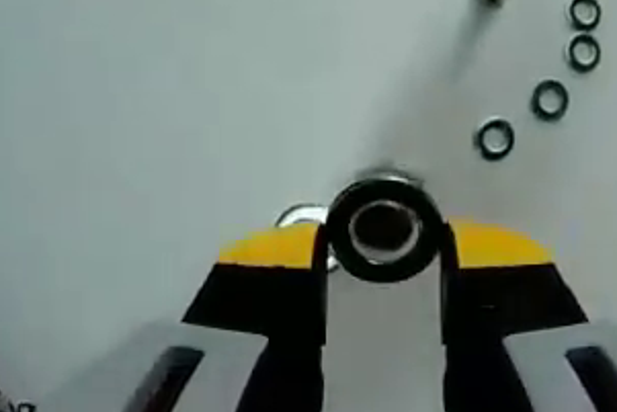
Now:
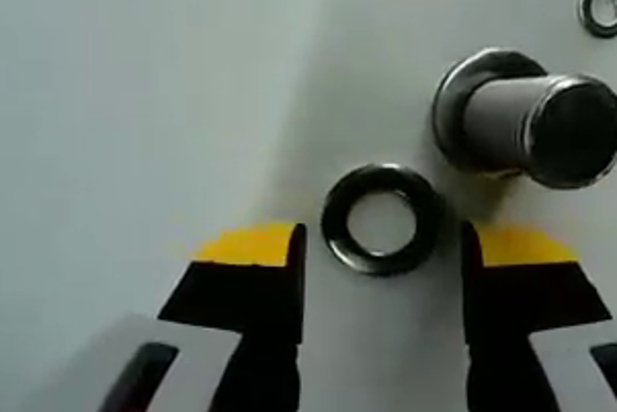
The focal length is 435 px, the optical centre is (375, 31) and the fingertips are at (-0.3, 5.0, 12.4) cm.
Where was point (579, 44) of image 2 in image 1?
[468, 159]
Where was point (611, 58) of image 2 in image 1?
[491, 174]
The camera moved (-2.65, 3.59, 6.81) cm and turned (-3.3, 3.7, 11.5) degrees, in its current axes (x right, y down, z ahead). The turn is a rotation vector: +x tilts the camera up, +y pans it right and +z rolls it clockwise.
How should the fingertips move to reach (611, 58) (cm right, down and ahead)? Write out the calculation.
Match in image 1: (491, 174)
Lens distortion: too large to triangulate
Depth by eye ≈ 13.1 cm
Right of the camera ≈ 8.0 cm
Down from the camera ≈ 0.9 cm
Offset = (right, down, depth) − fingertips = (8.0, 0.9, 13.1) − (-0.3, 5.0, 12.4) = (8.3, -4.1, 0.7) cm
If I closed now, would that point be between the fingertips? no
